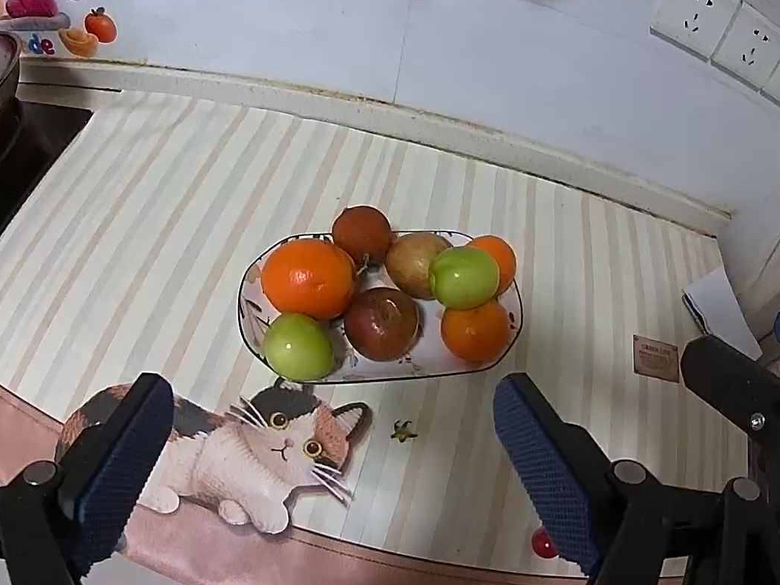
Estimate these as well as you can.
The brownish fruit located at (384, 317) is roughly 2.5 inches across.
